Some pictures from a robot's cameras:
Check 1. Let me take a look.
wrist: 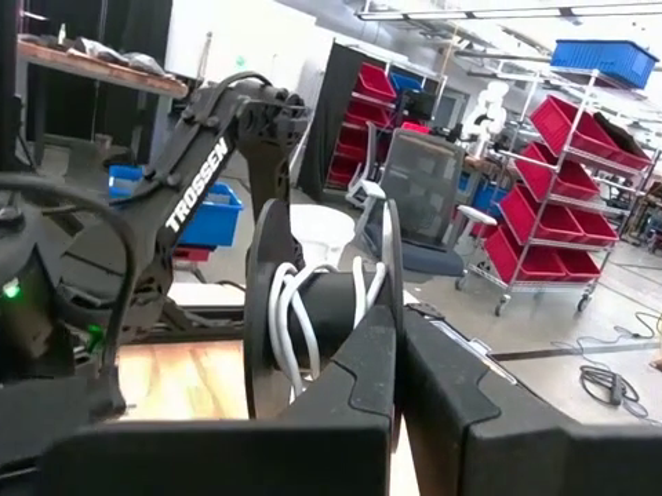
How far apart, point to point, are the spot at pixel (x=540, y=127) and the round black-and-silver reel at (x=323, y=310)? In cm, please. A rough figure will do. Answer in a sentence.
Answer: It comes to 345 cm.
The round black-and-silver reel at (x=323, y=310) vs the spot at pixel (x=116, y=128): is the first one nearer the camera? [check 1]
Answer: Yes.
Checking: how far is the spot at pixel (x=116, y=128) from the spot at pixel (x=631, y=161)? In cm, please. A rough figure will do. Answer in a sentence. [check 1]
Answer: It's about 371 cm.
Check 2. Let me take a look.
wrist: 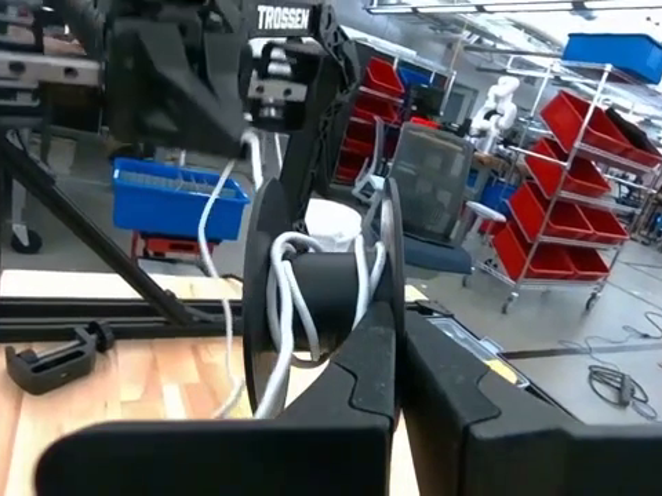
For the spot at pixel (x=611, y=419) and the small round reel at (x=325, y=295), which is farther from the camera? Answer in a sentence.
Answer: That's the spot at pixel (x=611, y=419).
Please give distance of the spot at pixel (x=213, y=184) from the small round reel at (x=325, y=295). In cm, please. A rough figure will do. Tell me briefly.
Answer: Approximately 220 cm.
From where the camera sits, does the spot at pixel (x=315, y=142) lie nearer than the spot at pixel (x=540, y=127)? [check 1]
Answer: No.
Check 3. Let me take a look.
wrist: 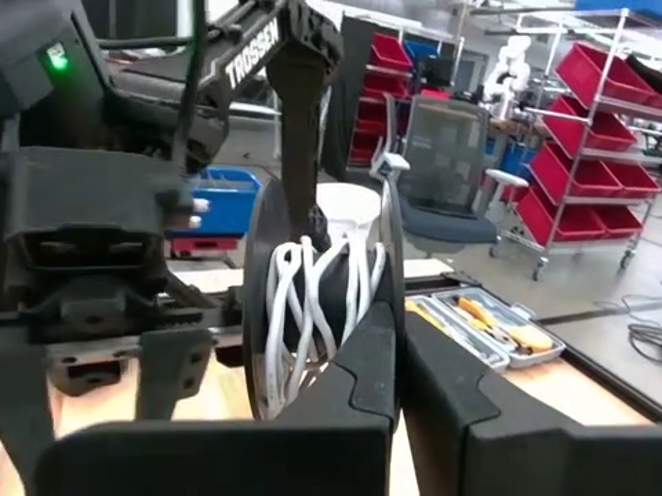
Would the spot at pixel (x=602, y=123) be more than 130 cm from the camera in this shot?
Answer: Yes.
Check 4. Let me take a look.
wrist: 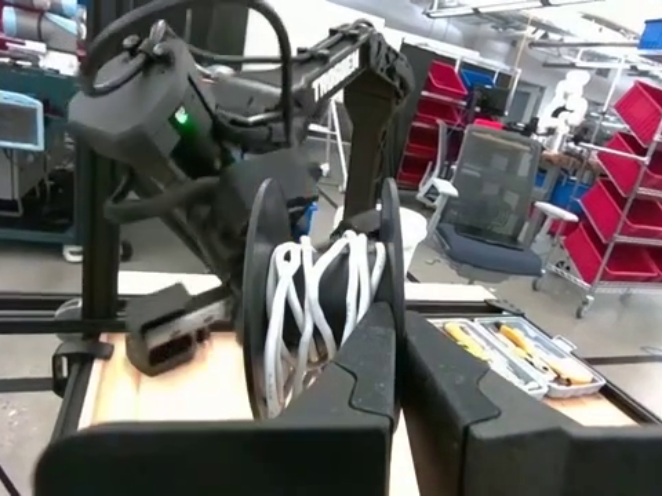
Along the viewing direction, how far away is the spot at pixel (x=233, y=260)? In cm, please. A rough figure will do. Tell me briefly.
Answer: Maybe 29 cm.
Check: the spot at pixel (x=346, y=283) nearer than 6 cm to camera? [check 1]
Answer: No.
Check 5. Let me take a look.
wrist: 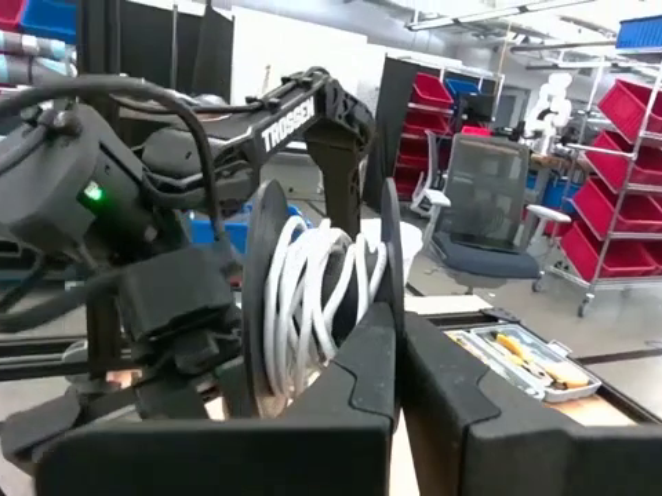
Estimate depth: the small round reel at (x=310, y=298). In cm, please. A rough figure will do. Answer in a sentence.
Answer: The depth is 12 cm.
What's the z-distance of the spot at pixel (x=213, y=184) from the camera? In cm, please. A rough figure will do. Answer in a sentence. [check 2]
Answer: It's about 222 cm away.
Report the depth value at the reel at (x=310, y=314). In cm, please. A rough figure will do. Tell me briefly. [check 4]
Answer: Depth: 12 cm.
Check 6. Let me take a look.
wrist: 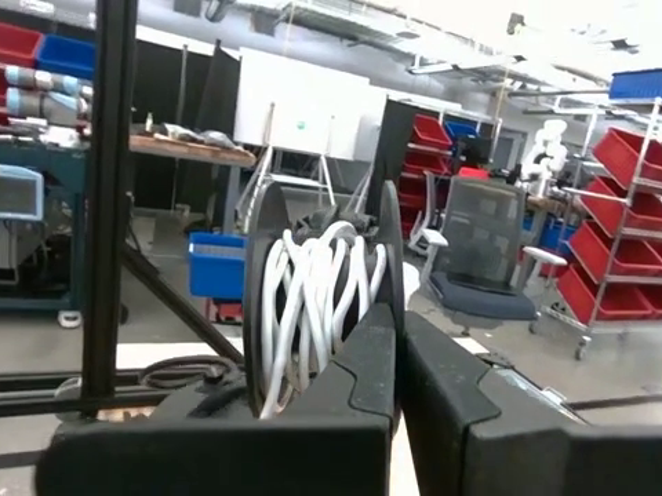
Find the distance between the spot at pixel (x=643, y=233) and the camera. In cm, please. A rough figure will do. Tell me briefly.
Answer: Close to 292 cm.
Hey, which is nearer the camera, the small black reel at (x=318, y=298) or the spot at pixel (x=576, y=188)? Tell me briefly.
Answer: The small black reel at (x=318, y=298), it seems.
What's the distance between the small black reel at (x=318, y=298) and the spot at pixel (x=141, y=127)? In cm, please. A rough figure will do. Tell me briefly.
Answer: Estimated: 256 cm.
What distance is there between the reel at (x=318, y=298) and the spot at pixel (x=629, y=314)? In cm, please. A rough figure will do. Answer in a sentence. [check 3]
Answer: It's about 331 cm.
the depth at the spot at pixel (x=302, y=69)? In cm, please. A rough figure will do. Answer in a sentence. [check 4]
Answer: Its depth is about 41 cm.
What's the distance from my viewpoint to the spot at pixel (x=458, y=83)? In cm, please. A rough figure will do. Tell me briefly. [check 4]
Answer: About 482 cm.
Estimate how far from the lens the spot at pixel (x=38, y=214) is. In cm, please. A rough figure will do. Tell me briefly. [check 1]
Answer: Depth: 25 cm.
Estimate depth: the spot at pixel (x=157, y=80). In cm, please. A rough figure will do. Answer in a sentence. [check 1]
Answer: Its depth is about 209 cm.
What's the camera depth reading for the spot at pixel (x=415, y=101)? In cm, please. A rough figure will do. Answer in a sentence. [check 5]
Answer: It's 481 cm away.
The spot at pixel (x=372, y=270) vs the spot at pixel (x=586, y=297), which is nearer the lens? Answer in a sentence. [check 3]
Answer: The closer one is the spot at pixel (x=372, y=270).
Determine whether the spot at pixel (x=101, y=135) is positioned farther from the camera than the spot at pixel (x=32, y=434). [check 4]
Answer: No.
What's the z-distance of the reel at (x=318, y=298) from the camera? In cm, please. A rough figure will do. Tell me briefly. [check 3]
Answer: Around 12 cm.
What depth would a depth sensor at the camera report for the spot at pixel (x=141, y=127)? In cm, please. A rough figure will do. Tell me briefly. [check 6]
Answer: About 239 cm.
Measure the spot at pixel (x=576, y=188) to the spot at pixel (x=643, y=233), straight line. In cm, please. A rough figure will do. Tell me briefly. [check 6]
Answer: Somewhere around 60 cm.
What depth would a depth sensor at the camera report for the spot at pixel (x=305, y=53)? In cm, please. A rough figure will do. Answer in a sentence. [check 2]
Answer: That's 29 cm.
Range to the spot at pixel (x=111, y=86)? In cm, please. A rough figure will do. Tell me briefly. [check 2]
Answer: Roughly 22 cm from the viewpoint.
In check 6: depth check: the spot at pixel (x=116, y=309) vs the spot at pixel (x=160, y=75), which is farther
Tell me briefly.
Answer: The spot at pixel (x=160, y=75).
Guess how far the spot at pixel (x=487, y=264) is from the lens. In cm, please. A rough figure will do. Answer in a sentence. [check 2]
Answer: That's 352 cm.
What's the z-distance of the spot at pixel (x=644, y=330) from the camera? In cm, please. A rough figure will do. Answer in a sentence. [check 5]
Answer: I'd estimate 289 cm.
